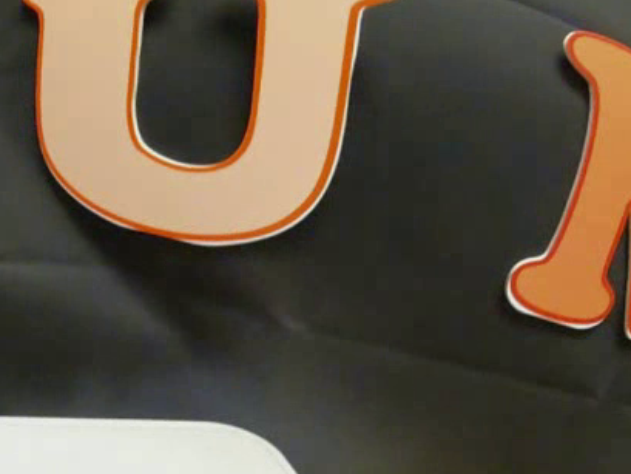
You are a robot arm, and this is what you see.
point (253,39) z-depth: 41.9 centimetres
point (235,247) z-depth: 44.0 centimetres
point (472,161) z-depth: 42.3 centimetres
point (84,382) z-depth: 47.8 centimetres
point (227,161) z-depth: 43.2 centimetres
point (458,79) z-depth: 41.0 centimetres
